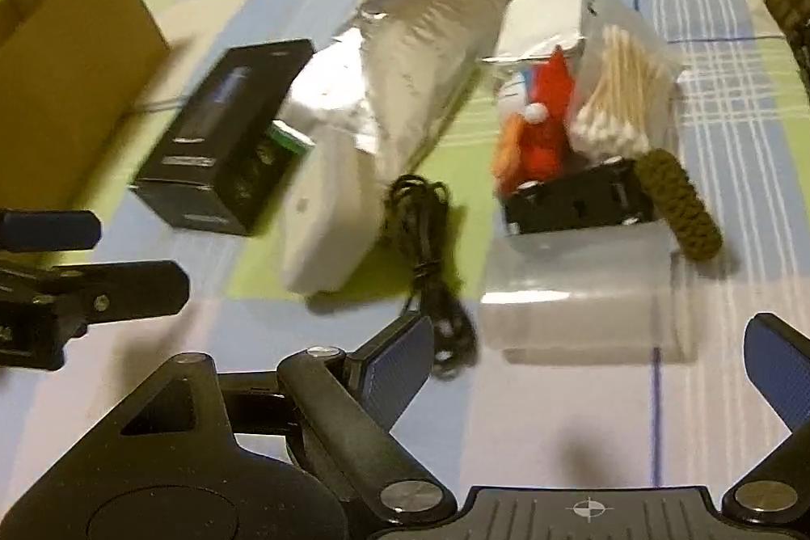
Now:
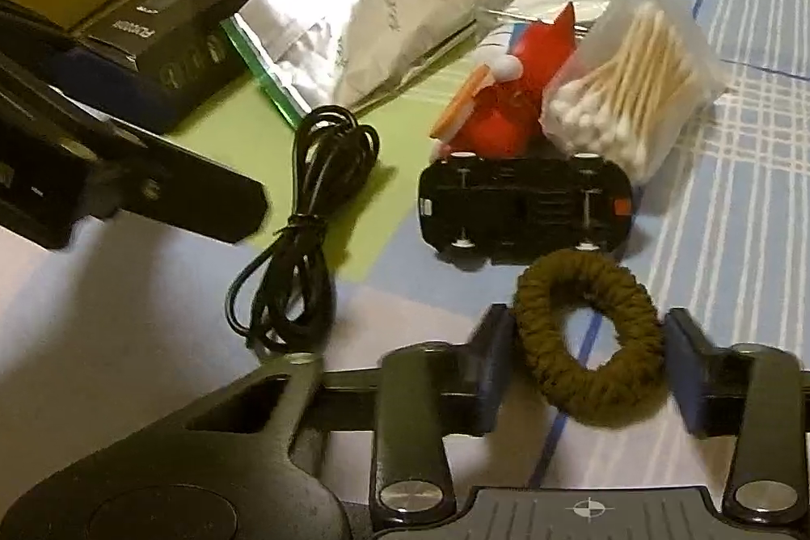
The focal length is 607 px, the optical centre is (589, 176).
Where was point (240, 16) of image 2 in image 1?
[280, 122]
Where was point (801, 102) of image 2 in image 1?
[742, 61]
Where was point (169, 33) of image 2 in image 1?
[228, 156]
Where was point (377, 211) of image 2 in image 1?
[467, 242]
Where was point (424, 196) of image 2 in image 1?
[510, 221]
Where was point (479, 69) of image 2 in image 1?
[512, 117]
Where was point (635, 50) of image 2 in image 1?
[616, 67]
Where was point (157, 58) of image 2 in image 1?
[227, 180]
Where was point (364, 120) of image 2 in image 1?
[419, 174]
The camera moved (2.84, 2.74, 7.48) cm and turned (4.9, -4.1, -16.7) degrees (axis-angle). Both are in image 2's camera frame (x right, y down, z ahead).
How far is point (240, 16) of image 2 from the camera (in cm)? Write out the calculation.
Match in image 1: (280, 122)
Lens distortion: too large to triangulate
Estimated depth ~ 24.5 cm
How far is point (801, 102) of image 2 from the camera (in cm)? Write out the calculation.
Match in image 1: (742, 61)
Lens distortion: too large to triangulate
Estimated depth ~ 26.5 cm
